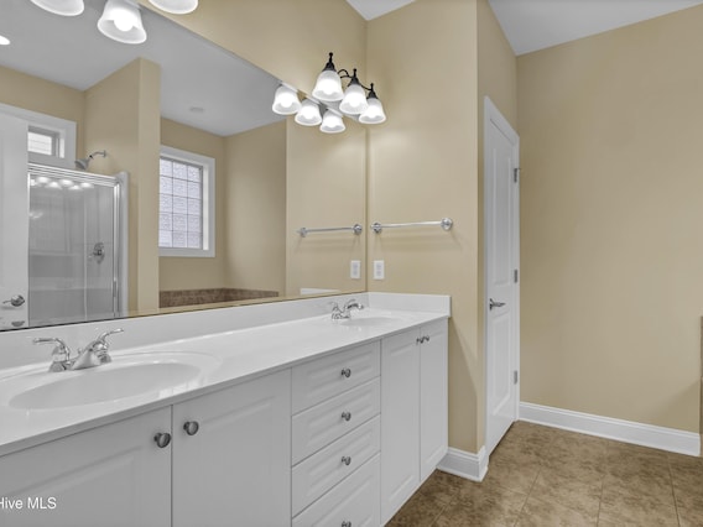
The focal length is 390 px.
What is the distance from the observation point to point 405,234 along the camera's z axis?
2286 mm

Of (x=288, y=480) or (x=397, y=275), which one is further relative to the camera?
(x=397, y=275)

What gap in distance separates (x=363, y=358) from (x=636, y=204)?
2.21 meters

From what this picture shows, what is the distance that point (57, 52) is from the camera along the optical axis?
106 cm

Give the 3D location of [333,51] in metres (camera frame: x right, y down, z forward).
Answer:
(-0.10, -1.20, 2.20)

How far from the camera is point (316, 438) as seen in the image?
3.88 feet

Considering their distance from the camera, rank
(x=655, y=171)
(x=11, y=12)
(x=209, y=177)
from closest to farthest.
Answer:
1. (x=11, y=12)
2. (x=209, y=177)
3. (x=655, y=171)

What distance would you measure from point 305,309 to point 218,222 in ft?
2.17

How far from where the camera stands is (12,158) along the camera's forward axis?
946 millimetres

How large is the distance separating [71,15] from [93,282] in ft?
2.51

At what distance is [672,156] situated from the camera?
2.42 m

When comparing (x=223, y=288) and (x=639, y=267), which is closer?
(x=223, y=288)

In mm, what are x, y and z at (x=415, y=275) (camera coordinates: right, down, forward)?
(363, 68, 2253)

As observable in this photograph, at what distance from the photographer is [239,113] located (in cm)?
162

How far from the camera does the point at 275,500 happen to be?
103 centimetres

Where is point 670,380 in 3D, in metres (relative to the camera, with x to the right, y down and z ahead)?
(1.94, 0.71, 2.44)

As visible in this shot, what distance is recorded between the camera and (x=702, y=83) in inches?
92.9

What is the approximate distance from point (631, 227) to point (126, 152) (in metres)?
2.83

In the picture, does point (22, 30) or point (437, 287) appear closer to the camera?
point (22, 30)

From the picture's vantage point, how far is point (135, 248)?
124 centimetres

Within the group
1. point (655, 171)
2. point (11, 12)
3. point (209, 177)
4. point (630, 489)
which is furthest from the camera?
point (655, 171)

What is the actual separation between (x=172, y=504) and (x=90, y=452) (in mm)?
221

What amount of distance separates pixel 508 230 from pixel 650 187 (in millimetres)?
871
